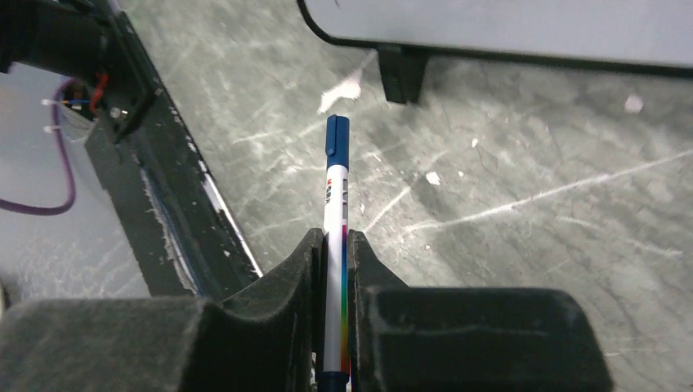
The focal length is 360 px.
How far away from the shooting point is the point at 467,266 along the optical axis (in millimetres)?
185

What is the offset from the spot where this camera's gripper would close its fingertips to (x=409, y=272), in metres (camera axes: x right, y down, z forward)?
(0.037, 0.025, 0.051)

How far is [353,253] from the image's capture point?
115mm

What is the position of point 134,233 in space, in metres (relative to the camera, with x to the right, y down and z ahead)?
(-0.201, 0.036, 0.323)

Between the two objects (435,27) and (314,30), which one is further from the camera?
(314,30)

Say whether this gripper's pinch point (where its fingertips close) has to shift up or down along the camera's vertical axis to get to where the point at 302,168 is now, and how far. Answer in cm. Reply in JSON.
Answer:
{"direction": "up", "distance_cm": 3.6}

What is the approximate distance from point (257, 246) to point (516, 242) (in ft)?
0.560

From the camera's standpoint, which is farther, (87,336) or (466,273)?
(466,273)

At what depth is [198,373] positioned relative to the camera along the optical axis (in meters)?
0.037

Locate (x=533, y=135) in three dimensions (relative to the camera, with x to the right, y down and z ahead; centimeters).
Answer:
(8.8, -2.9, 17.3)

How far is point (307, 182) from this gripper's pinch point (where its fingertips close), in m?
0.095

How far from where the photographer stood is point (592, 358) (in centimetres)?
3.0

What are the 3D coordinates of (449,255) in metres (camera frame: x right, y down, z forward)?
(0.052, 0.033, 0.190)

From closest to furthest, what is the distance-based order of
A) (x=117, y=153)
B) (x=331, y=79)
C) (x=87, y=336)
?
(x=87, y=336)
(x=331, y=79)
(x=117, y=153)

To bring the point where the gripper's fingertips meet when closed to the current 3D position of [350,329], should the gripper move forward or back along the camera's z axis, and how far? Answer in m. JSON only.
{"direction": "back", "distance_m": 0.038}

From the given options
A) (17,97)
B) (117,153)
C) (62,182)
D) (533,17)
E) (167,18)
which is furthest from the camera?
(17,97)

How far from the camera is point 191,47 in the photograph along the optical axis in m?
0.301

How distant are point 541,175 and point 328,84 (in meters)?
0.138

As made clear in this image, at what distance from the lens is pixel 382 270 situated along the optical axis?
0.098 m

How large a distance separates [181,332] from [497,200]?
17.2 cm

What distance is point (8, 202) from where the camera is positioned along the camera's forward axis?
0.457m

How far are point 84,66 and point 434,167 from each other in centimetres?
34.0

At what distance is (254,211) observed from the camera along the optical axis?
0.259 m

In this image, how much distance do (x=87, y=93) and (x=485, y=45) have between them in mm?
402

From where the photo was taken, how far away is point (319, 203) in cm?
23.1

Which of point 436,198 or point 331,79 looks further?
point 331,79

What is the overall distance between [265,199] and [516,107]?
0.561ft
